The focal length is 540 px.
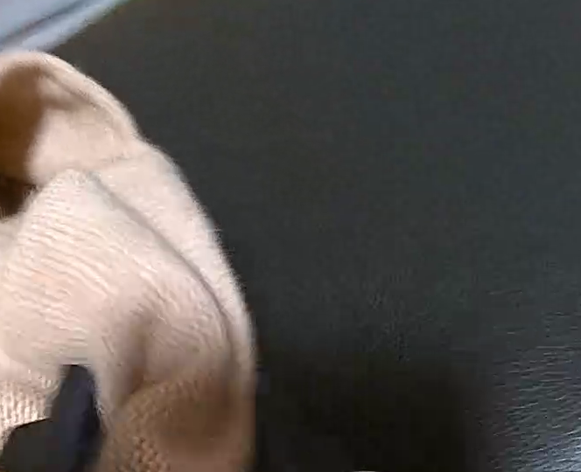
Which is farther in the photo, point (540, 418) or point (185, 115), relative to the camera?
point (185, 115)

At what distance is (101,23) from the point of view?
1.172 ft

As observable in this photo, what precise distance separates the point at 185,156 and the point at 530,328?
164 millimetres

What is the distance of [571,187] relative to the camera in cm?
15.6

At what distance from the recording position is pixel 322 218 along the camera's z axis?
19.1cm

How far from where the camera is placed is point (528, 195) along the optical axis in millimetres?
161

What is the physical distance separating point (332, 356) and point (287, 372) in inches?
0.62

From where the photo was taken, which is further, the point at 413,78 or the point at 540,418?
the point at 413,78

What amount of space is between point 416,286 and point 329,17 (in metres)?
0.144

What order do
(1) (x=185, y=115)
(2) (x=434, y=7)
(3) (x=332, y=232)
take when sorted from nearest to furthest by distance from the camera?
(3) (x=332, y=232) < (2) (x=434, y=7) < (1) (x=185, y=115)

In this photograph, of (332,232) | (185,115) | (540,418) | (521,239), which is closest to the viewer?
(540,418)

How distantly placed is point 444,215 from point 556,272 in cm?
4.2

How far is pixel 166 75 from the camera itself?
279 millimetres

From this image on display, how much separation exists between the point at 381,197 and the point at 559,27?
10.4cm

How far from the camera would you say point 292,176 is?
20.7cm

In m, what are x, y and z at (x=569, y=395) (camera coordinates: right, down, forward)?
(0.078, 0.042, 0.128)

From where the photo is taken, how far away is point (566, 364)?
132mm

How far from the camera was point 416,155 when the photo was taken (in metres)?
0.187

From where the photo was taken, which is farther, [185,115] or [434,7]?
[185,115]

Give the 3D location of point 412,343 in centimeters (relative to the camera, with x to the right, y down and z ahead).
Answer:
(3.7, 3.1, 15.5)

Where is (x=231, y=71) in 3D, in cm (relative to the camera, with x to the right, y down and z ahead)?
(-2.7, -8.1, 25.6)

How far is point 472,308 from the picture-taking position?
0.153m

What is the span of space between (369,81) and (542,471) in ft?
0.514
